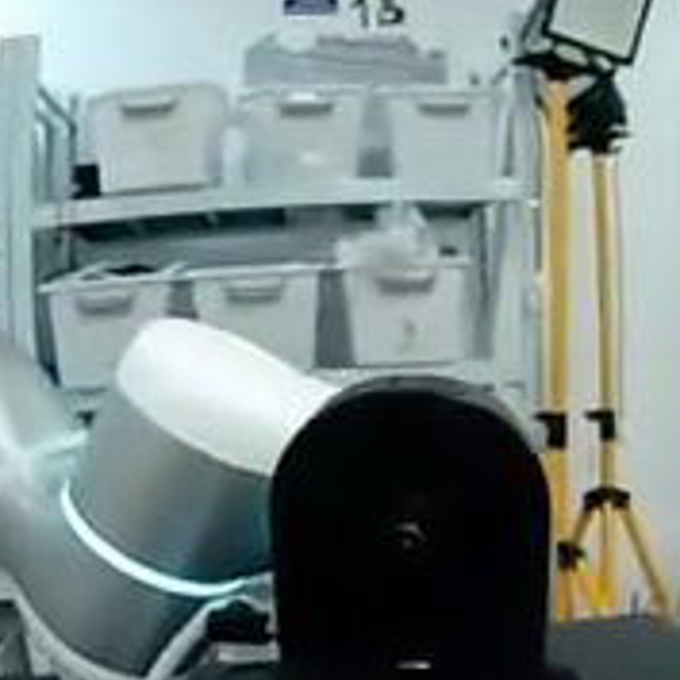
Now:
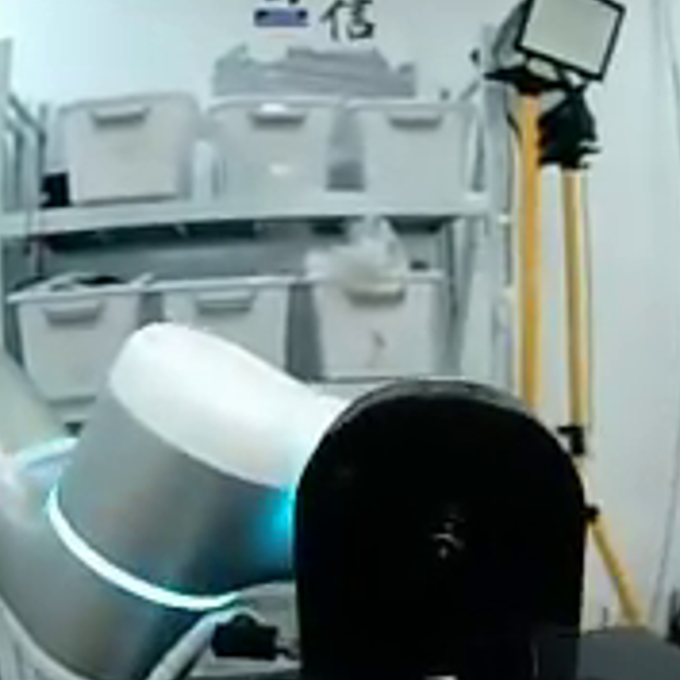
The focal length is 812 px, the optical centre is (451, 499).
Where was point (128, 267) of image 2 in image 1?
[160, 255]
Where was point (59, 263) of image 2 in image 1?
[91, 252]
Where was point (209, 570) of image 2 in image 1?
[214, 558]
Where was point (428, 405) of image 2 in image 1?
[394, 400]
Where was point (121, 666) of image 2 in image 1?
[130, 652]
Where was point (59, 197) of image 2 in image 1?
[90, 188]
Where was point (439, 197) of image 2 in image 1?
[470, 183]
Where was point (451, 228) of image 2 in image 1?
[481, 214]
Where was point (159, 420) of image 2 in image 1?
[164, 414]
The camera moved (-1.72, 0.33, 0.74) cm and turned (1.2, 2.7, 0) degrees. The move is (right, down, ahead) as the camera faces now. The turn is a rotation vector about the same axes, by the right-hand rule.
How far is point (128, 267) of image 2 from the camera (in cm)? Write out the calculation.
In image 1: (160, 255)
Lens distortion: too large to triangulate
Depth ≈ 189.5 cm
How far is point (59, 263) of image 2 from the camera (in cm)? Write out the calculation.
In image 1: (91, 252)
Lens distortion: too large to triangulate
Depth ≈ 182.8 cm
